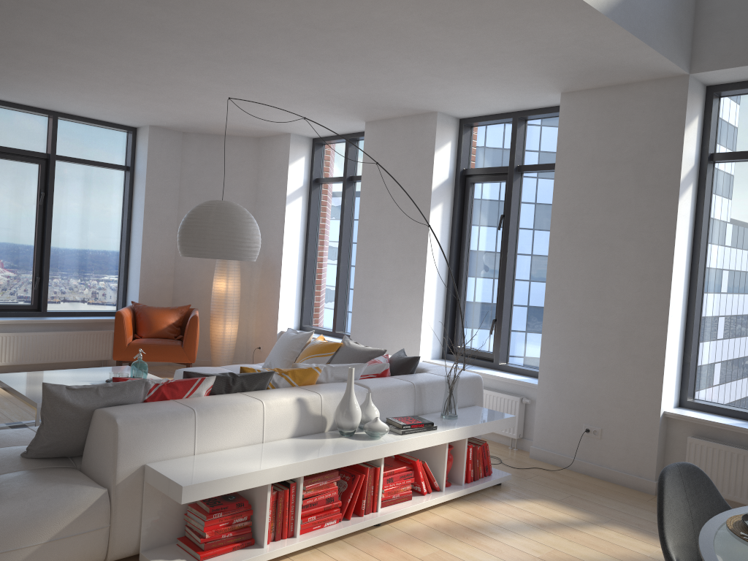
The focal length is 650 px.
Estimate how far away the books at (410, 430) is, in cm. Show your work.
Edges: (389, 429), (437, 429)
Actual size ≈ 30.0 cm
Size in pixels = 437 - 389 = 48 px
Distance = focal length · actual size / size in pixels = 650 · 30.0 / 48 = 406.2 cm
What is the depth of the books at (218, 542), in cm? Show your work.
Edges: (185, 536), (251, 536)
Actual size ≈ 33.0 cm
Size in pixels = 251 - 185 = 66 px
Distance = focal length · actual size / size in pixels = 650 · 33.0 / 66 = 325.0 cm
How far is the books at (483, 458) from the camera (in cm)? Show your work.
Edges: (472, 437), (479, 479)
Actual size ≈ 29.9 cm
Size in pixels = √((479 - 472)² + (479 - 437)²) = 43 px
Distance = focal length · actual size / size in pixels = 650 · 29.9 / 43 = 452.0 cm
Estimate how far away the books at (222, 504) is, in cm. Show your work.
Edges: (200, 506), (247, 500)
Actual size ≈ 23.6 cm
Size in pixels = √((247 - 200)² + (506 - 500)²) = 47 px
Distance = focal length · actual size / size in pixels = 650 · 23.6 / 47 = 326.4 cm
